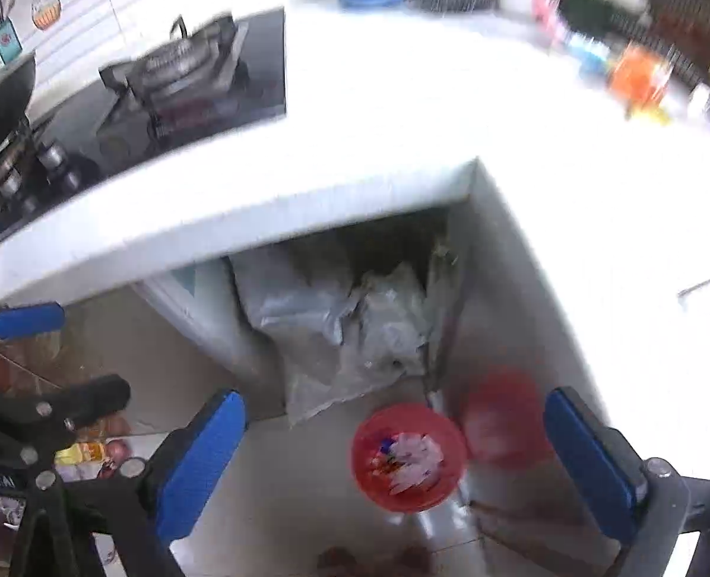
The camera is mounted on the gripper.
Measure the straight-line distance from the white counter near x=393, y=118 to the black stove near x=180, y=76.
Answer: roughly 27.5 cm
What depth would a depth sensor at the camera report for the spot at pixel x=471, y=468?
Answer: roughly 55.1 cm
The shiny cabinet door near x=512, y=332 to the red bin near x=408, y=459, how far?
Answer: roughly 64.1 cm
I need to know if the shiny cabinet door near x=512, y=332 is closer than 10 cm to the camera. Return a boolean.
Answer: false
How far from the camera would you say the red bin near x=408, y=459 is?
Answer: roughly 75.6 cm
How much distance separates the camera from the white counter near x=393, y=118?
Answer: roughly 23.6 cm
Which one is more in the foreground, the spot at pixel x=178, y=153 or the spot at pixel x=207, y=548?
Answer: the spot at pixel x=178, y=153
